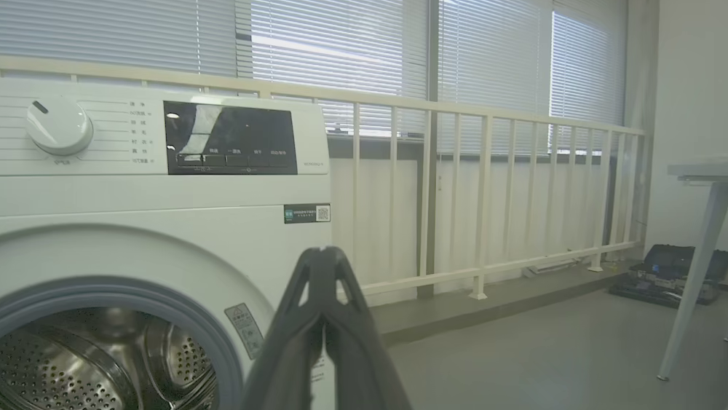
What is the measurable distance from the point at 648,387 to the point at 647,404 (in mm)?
100

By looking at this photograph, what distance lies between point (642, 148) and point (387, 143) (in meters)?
1.75

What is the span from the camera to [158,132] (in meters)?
0.37

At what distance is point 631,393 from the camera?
1173 millimetres

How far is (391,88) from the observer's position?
144.3 cm

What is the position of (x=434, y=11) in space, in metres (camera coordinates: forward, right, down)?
(1.508, 0.299, -0.818)

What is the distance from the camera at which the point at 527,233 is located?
5.936 feet

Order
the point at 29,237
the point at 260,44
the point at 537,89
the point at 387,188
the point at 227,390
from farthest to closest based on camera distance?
the point at 537,89 > the point at 387,188 > the point at 260,44 > the point at 227,390 > the point at 29,237

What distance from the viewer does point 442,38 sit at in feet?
5.07

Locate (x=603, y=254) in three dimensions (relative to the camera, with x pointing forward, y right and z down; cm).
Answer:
(207.2, 130.6, 27.2)

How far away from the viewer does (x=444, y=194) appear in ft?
5.12

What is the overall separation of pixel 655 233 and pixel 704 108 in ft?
2.44

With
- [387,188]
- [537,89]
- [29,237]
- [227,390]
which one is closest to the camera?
[29,237]

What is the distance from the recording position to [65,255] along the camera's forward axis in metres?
0.34

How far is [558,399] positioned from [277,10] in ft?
5.12

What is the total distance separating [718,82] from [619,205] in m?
0.81

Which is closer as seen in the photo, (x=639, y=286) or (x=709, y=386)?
(x=709, y=386)

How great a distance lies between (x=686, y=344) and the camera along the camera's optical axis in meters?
1.44

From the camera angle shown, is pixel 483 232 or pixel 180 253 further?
pixel 483 232

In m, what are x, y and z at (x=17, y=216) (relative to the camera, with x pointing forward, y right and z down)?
(0.306, -0.330, 0.012)

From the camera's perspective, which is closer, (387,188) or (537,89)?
(387,188)

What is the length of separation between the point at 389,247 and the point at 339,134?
1.653ft

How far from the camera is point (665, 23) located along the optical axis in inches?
84.26
